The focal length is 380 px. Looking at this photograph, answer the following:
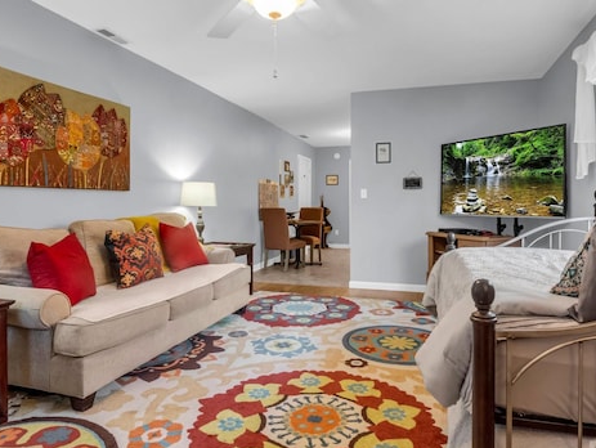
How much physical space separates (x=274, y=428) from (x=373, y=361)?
97 centimetres

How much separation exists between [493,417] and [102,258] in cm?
283

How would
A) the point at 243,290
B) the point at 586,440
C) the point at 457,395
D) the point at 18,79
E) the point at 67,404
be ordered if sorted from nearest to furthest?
the point at 586,440
the point at 457,395
the point at 67,404
the point at 18,79
the point at 243,290

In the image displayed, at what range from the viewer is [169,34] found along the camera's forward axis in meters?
3.16

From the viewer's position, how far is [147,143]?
3.85 metres

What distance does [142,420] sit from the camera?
1.95m

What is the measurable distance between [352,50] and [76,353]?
315 cm

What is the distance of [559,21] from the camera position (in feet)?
9.43

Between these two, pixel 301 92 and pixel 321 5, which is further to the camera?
pixel 301 92

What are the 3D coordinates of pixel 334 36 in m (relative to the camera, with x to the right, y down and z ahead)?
(0.31, -1.59, 3.17)

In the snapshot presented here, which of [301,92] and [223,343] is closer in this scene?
[223,343]

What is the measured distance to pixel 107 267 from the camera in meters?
3.00

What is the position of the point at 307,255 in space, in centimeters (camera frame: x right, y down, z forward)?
(19, 64, 795)

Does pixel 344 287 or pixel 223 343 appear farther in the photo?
pixel 344 287

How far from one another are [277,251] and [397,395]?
4.84 meters

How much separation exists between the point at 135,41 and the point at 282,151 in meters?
4.17

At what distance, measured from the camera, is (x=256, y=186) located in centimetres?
622

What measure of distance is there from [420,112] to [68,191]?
3.84 m

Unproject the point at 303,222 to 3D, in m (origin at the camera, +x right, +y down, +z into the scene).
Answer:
(0.10, -0.04, 6.66)

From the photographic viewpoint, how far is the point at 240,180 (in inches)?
223

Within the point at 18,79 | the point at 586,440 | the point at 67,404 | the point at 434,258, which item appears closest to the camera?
the point at 586,440

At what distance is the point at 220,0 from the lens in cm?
263

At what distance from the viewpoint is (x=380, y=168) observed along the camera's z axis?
4842mm
